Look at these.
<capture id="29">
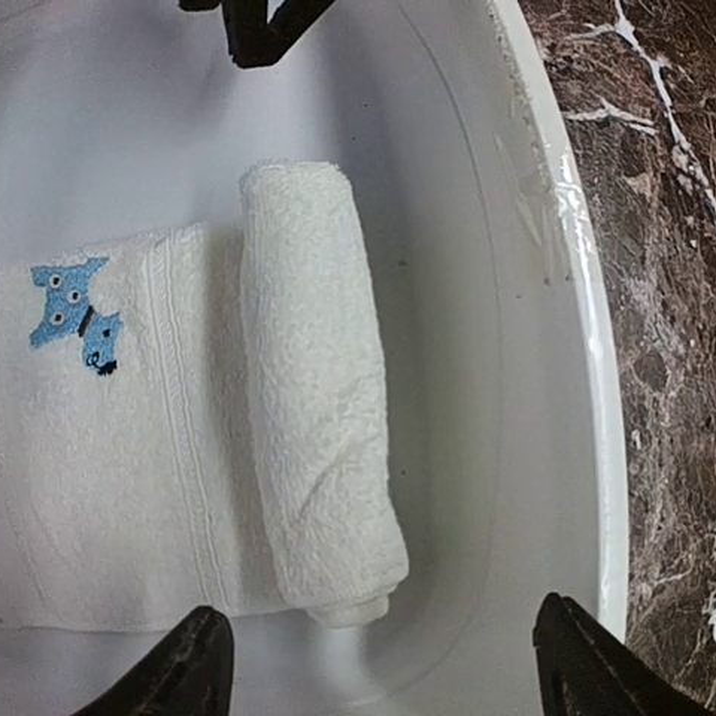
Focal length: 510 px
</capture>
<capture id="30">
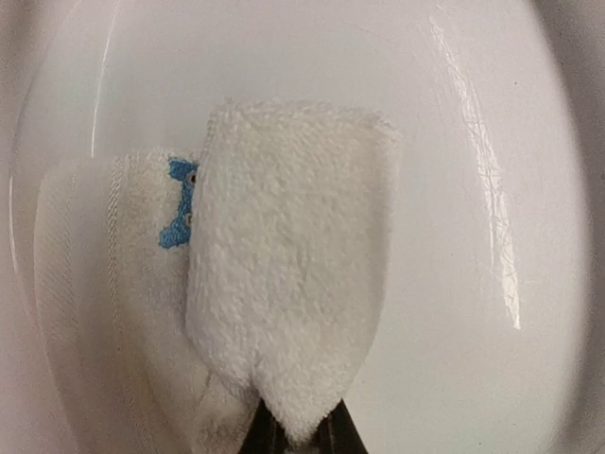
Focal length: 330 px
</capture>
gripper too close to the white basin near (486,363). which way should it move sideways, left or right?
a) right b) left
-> b
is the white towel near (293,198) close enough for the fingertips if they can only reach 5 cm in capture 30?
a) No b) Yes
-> a
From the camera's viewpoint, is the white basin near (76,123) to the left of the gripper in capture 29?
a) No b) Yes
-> b
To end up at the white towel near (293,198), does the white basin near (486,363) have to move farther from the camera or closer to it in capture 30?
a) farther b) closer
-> b
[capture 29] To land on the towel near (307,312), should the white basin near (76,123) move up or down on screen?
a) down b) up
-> a
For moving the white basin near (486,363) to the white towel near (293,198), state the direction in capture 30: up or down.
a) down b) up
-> b
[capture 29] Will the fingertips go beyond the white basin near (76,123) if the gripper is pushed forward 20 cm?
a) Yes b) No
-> a
